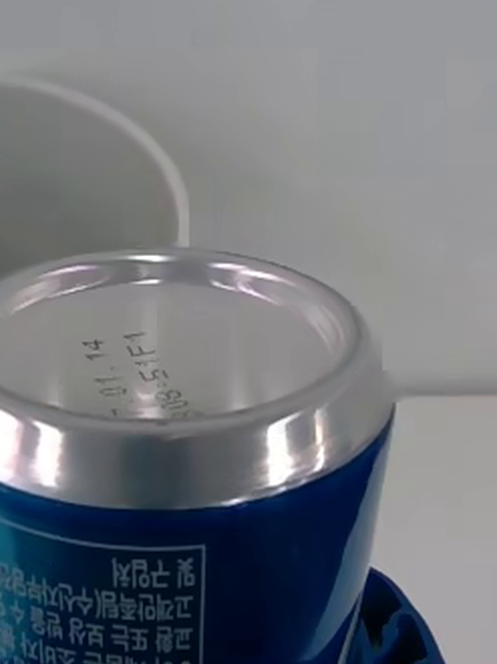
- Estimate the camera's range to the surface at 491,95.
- Close to 39.2 centimetres.
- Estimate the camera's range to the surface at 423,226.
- Close to 45.1 centimetres.
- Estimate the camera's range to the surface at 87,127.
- Close to 33.8 centimetres.
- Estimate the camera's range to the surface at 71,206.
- Close to 36.7 centimetres.
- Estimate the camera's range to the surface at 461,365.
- Close to 54.6 centimetres.
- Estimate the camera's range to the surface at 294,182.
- Close to 41.7 centimetres.
